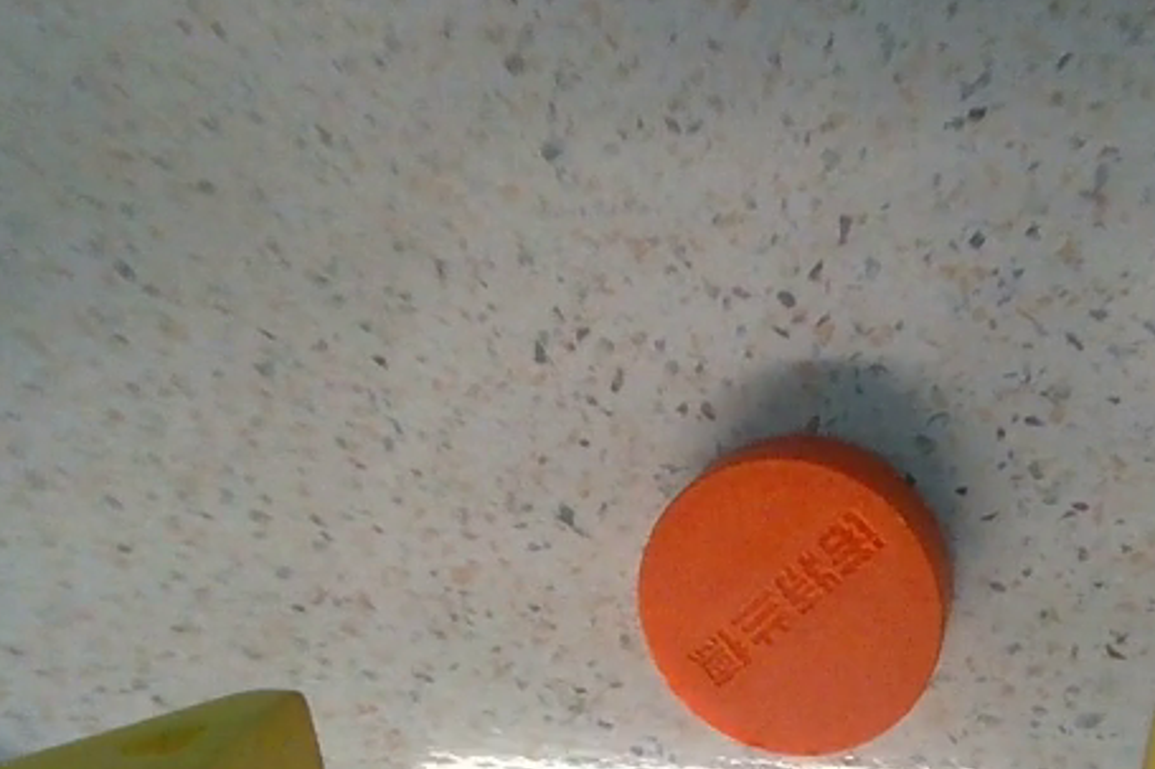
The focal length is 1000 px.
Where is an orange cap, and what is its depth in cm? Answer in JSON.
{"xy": [793, 582], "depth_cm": 15.9}
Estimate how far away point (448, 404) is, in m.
0.19
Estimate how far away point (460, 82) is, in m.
0.18
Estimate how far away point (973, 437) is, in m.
0.17
